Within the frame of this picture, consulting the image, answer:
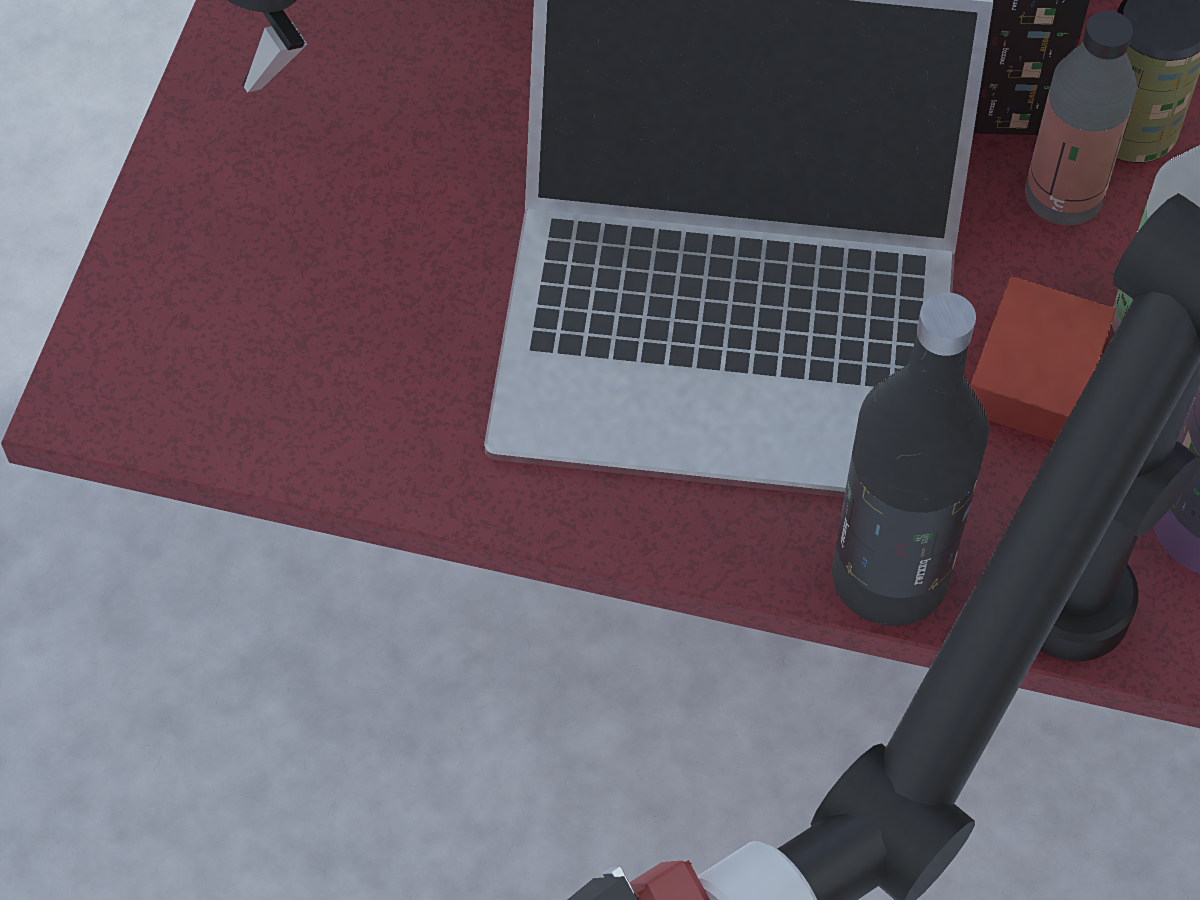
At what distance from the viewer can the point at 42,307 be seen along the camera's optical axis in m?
2.697

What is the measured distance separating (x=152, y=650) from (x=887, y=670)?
76.0cm

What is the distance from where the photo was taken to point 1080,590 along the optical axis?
4.823 ft

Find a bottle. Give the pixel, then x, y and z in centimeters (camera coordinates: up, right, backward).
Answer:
(912, 475), at (-1.5, 17.9, -137.3)

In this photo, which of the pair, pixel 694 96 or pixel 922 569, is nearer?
pixel 922 569

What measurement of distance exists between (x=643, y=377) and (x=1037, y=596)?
1.533ft

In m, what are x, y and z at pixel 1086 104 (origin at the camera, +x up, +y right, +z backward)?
(0.229, 0.322, -1.585)

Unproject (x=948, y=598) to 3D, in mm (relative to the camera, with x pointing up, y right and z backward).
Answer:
(-96, 225, -1545)

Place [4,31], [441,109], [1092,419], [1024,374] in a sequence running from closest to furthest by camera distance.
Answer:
[1092,419], [1024,374], [441,109], [4,31]

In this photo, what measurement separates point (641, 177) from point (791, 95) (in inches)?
4.77

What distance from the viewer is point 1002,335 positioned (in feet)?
5.265

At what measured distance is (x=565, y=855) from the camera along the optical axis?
93.12 inches

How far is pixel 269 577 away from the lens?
8.276 feet

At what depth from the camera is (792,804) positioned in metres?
2.392

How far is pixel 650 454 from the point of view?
1.586 metres

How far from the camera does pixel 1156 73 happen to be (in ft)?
5.358

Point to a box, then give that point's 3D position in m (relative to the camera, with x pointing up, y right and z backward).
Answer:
(1039, 357), at (0.062, 0.293, -1.596)

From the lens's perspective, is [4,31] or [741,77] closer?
[741,77]

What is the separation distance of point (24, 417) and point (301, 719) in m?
0.881
